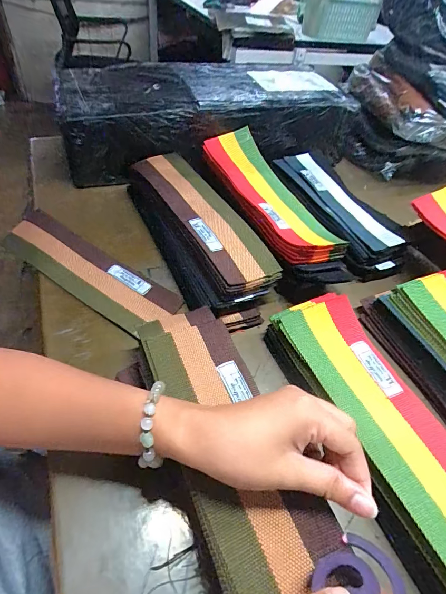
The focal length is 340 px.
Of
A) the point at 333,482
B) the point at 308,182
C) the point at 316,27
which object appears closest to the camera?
the point at 333,482

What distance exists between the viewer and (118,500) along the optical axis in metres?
0.278

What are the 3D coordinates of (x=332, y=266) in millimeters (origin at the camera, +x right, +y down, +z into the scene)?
(137, -39, 433)

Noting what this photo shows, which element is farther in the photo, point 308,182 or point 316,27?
point 316,27

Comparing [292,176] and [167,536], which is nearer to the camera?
[167,536]

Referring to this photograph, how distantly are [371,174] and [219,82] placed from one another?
1.147 ft

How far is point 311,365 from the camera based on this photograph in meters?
0.344

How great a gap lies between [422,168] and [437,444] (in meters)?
0.626

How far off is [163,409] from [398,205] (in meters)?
0.690

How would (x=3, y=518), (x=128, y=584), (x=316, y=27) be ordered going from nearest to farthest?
(x=128, y=584) → (x=3, y=518) → (x=316, y=27)

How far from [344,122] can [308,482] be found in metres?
0.619

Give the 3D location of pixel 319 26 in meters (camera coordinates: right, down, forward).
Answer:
(0.358, -1.014, 1.285)

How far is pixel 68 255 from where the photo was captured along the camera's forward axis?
0.465 meters

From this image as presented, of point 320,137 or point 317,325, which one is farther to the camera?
point 320,137

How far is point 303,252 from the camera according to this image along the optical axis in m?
0.402

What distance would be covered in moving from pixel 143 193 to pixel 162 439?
0.417m

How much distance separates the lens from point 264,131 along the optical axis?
59.2 centimetres

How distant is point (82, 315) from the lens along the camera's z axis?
0.401 meters

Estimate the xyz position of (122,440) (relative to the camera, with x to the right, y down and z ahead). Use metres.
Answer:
(-0.070, 0.100, 0.233)

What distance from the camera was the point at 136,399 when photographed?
234 mm

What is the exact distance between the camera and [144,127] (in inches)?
21.17

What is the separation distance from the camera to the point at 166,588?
24.5 centimetres

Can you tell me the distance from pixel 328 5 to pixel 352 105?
39.09 inches
